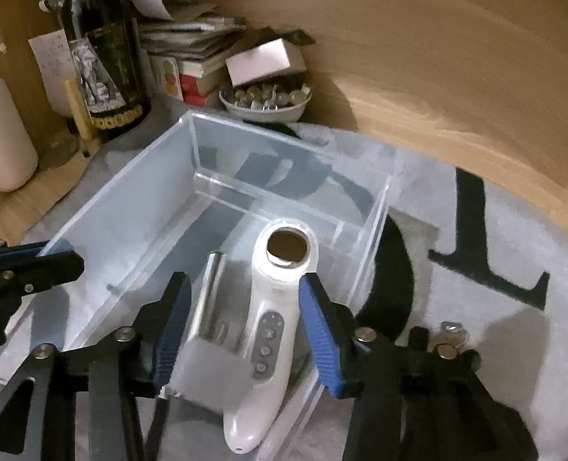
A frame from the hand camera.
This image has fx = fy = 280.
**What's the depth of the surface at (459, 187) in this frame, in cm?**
27.8 centimetres

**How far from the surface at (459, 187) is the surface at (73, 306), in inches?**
15.5 inches

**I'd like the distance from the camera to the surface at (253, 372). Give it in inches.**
5.7 inches

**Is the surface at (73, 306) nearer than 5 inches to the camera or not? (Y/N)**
N

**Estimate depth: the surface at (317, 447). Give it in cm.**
13.6 centimetres

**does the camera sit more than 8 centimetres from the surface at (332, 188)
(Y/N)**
Y

